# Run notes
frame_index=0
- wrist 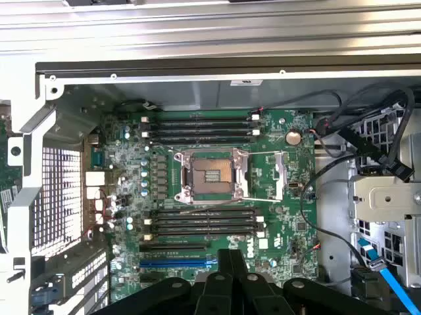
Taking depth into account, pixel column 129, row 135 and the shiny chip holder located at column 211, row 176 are 12 cm apart.
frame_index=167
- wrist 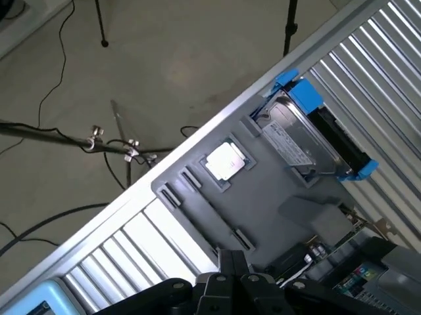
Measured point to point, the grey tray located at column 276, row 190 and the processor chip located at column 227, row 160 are 8 cm apart.
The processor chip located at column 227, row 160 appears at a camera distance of 36 cm.
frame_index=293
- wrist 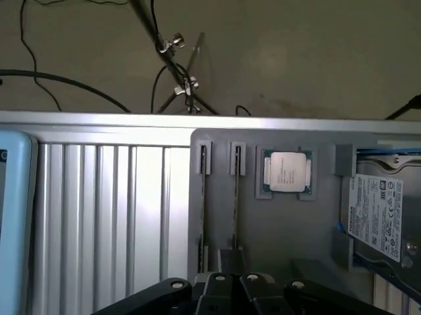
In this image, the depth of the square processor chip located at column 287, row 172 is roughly 28 cm.
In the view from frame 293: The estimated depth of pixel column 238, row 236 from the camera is 29 cm.
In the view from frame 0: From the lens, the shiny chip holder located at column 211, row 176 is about 36 cm away.
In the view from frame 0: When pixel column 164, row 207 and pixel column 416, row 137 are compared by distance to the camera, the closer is pixel column 416, row 137.
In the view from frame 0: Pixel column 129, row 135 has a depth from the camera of 35 cm.
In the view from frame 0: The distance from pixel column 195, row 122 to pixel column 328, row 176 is 20 cm.
